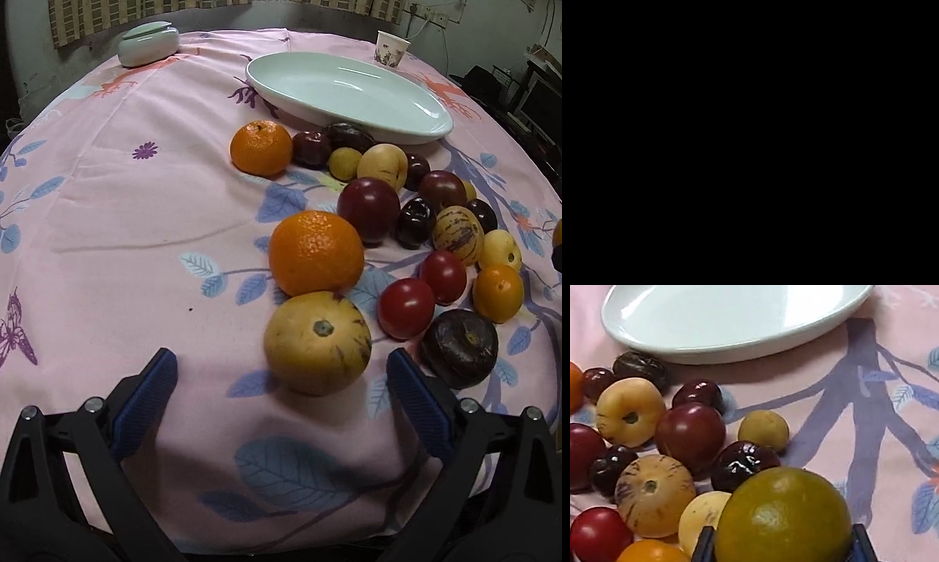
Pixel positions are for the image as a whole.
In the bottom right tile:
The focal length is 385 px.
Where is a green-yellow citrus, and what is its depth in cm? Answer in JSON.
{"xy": [785, 531], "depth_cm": 9.7}
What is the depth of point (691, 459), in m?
0.20
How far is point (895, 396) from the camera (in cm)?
24.3
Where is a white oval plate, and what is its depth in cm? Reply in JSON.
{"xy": [742, 294], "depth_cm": 35.2}
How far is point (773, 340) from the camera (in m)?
0.25
